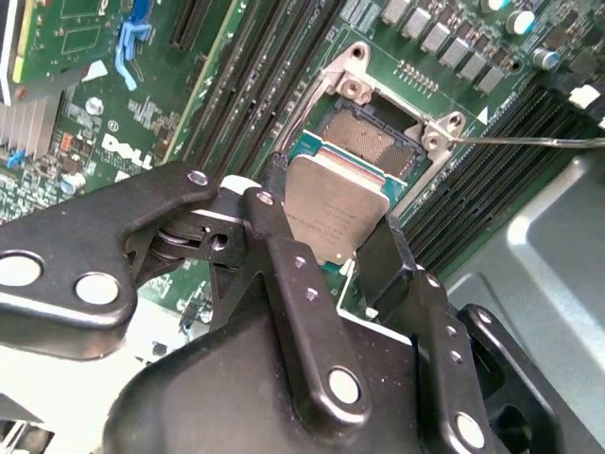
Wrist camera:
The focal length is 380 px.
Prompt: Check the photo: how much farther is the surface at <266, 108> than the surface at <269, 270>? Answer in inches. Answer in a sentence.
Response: With the surface at <269, 270> set to zero depth, the surface at <266, 108> sits at 3.6 inches.

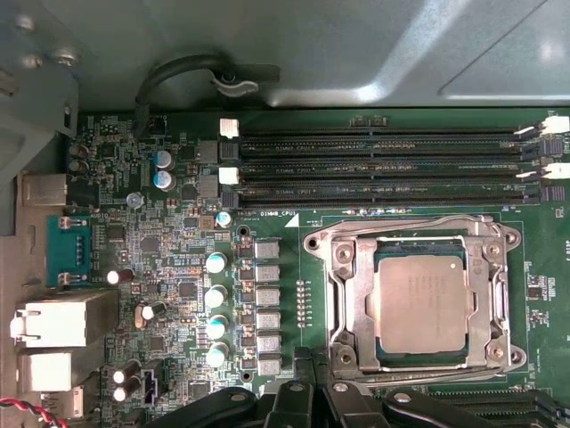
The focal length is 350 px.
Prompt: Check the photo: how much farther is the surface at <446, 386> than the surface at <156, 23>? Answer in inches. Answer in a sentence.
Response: With the surface at <156, 23> set to zero depth, the surface at <446, 386> sits at 2.3 inches.

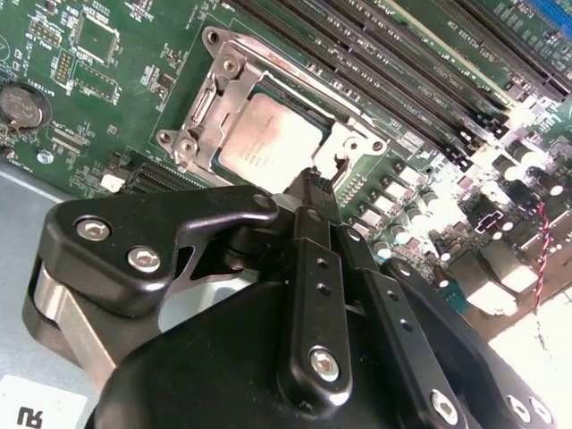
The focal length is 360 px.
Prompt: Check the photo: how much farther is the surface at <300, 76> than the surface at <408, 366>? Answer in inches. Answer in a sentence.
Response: With the surface at <408, 366> set to zero depth, the surface at <300, 76> sits at 3.6 inches.

